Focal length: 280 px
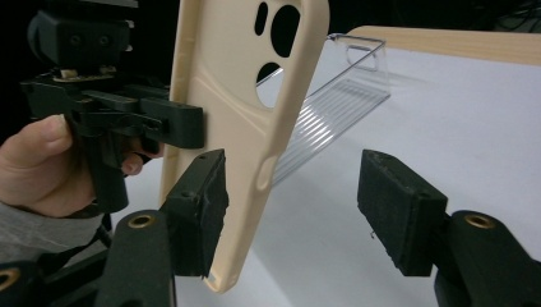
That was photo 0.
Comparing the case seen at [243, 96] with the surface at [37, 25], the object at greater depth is the surface at [37, 25].
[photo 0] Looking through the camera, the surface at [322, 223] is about 263 mm away.
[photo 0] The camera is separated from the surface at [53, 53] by 179 mm.
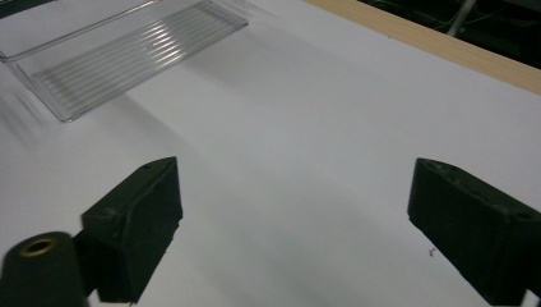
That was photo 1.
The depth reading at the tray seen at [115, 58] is 323 mm.
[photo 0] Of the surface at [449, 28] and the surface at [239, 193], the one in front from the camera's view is the surface at [239, 193].
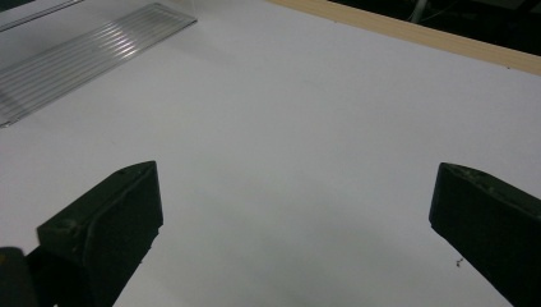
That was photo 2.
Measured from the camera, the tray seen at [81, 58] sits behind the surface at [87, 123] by 67 mm.
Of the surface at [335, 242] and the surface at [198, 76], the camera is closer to the surface at [335, 242].
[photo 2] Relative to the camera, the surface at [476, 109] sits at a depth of 256 mm.
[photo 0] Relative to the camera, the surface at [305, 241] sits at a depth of 257 mm.
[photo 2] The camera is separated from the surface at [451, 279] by 166 mm.
